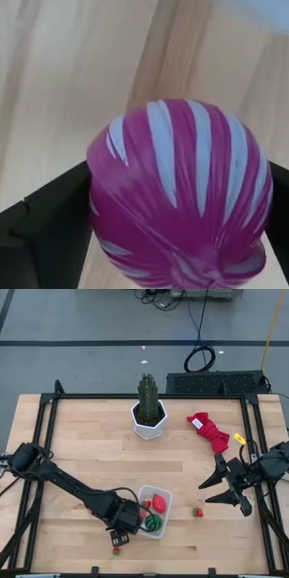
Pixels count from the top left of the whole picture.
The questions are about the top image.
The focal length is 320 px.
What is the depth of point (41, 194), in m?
0.078
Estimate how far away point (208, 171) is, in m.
0.075
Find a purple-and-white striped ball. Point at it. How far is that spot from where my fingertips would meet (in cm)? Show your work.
Where the fingertips would meet: pixel (179, 176), depth ≈ 11.0 cm
Purple-and-white striped ball: pixel (179, 196), depth ≈ 7.4 cm
Forward = object depth - fingertip depth = 7.4 - 11.0 = -3.6 cm
Right of the fingertips ≈ -0.3 cm
Down from the fingertips ≈ -0.2 cm
Distance = √(forward² + right² + down²) = √((-3.6)² + (-0.3)² + (-0.2)²) = 3.6 cm
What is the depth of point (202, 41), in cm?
12.9
